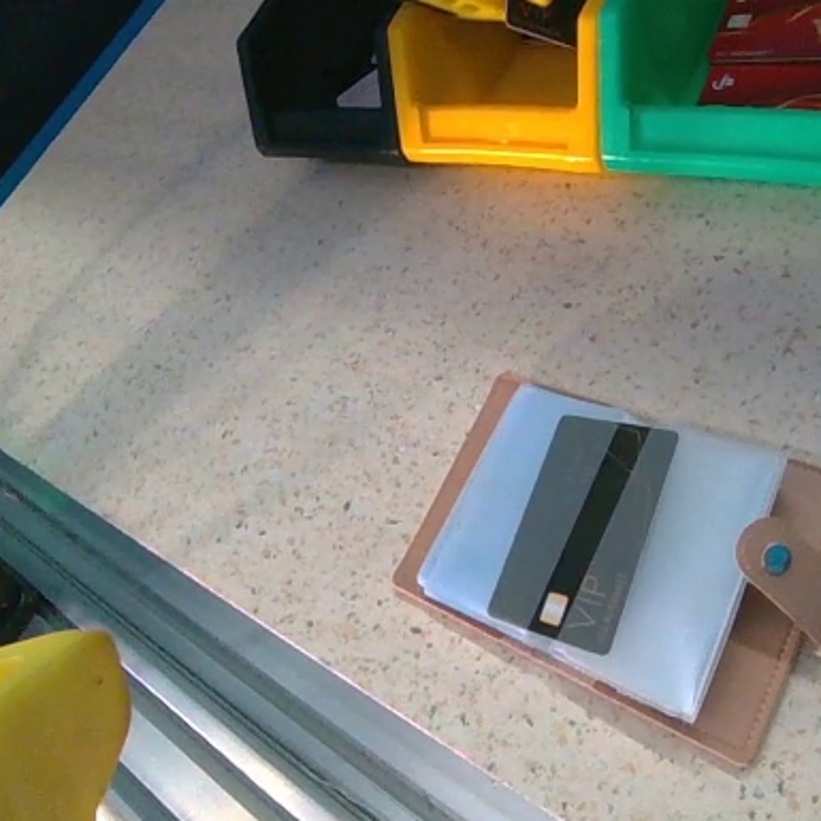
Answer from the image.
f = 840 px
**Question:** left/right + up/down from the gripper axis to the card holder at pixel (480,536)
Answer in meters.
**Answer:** 0.020 m left, 0.138 m down

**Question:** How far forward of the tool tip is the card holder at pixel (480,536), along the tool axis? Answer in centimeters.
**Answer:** 20.2 cm

